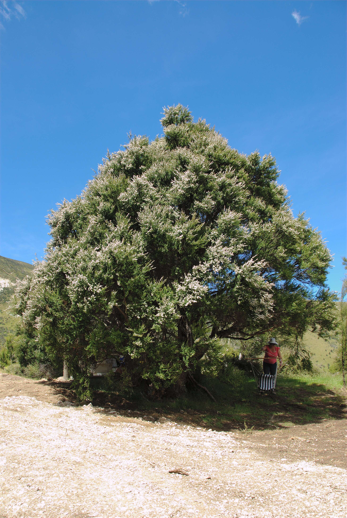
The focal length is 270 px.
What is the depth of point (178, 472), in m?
4.840
